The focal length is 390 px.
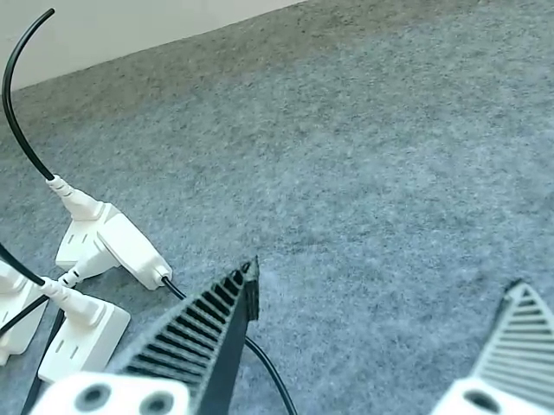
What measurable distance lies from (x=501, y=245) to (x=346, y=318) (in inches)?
3.42

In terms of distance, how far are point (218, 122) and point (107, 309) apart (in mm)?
172

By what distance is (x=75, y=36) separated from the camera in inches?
17.13

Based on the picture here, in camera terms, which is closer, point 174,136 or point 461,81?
point 461,81

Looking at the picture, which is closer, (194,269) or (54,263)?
(194,269)

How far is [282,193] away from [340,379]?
121 millimetres

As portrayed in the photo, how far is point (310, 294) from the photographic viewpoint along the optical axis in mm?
212

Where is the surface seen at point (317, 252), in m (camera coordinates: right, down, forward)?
(0.024, 0.024, 0.226)

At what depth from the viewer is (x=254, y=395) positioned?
19.0cm

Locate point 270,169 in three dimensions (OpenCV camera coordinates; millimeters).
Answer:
(-4, -28, 275)

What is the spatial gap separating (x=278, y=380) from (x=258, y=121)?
198 millimetres

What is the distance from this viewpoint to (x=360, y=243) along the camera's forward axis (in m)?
0.222

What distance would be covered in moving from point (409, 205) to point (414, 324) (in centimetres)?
7.0

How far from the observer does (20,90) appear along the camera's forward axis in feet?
1.538

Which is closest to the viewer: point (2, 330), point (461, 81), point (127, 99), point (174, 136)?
point (2, 330)

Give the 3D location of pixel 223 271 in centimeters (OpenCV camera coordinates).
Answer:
(-3.2, 3.7, 23.5)

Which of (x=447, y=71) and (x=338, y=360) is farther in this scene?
(x=447, y=71)

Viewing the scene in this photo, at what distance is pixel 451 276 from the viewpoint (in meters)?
0.197

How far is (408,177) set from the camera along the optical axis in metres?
0.239

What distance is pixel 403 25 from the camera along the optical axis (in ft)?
1.090

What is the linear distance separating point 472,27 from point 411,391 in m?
0.276

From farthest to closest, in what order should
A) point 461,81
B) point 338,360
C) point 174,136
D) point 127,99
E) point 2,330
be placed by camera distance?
point 127,99 → point 174,136 → point 461,81 → point 2,330 → point 338,360

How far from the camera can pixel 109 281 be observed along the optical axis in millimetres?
256
